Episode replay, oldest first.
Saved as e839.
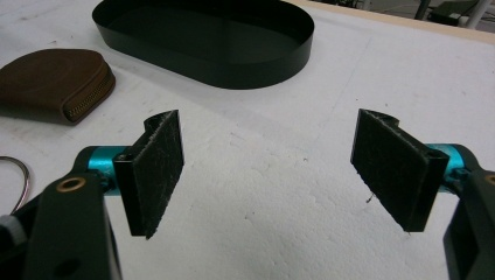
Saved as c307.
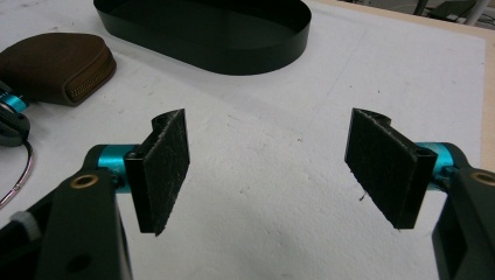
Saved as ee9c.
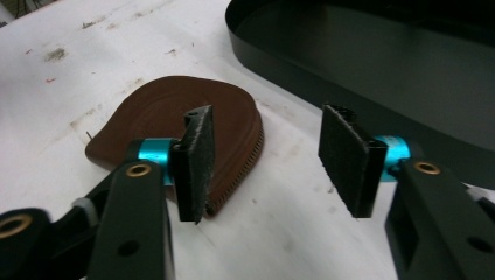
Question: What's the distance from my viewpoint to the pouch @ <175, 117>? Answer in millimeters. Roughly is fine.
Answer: It's about 167 mm away.

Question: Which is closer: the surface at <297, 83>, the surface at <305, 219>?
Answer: The surface at <305, 219> is nearer.

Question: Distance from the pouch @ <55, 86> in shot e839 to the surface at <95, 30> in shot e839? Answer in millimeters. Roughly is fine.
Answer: Close to 173 mm.

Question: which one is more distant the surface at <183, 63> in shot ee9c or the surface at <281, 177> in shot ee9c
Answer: The surface at <183, 63> in shot ee9c.

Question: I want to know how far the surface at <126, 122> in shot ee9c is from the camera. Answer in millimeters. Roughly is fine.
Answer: That's 171 mm.

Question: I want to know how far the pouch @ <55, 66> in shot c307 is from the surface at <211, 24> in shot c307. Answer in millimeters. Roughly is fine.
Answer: It comes to 185 mm.

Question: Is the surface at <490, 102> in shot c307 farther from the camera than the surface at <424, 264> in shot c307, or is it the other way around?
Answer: Farther: the surface at <490, 102> in shot c307

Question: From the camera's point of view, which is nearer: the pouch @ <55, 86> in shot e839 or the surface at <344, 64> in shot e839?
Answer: The pouch @ <55, 86> in shot e839 is nearer the lens.

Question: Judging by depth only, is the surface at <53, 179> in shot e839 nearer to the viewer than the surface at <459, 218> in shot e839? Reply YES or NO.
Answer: NO

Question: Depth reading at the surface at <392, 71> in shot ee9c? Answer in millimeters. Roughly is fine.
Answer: That's 198 mm.

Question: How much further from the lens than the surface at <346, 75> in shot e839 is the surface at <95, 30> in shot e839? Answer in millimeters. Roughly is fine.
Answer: 98 mm, approximately.

